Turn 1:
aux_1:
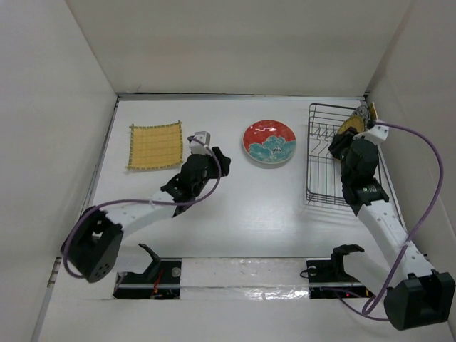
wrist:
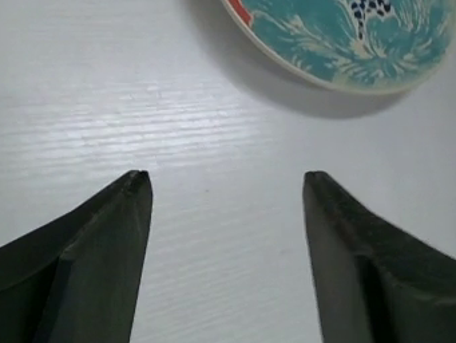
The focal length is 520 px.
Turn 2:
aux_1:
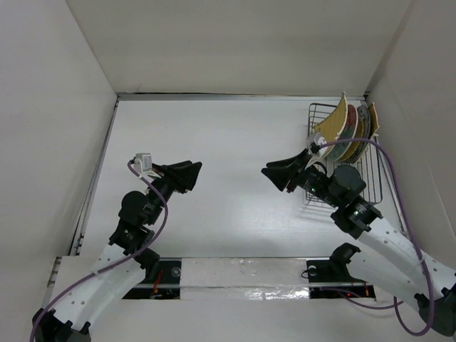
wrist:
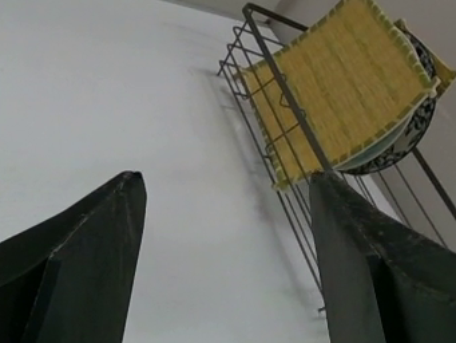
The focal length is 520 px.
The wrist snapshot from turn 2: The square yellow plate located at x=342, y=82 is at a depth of 626 mm.
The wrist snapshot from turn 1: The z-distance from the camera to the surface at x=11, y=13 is 265 mm.
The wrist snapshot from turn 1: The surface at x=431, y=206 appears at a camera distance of 355 mm.
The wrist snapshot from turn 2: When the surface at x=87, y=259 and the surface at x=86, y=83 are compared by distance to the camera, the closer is the surface at x=87, y=259.
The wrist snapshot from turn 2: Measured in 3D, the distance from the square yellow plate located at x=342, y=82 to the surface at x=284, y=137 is 98 mm.
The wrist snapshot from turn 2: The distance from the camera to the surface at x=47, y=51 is 553 mm.
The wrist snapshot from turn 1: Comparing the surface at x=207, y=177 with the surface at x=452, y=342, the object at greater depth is the surface at x=207, y=177.
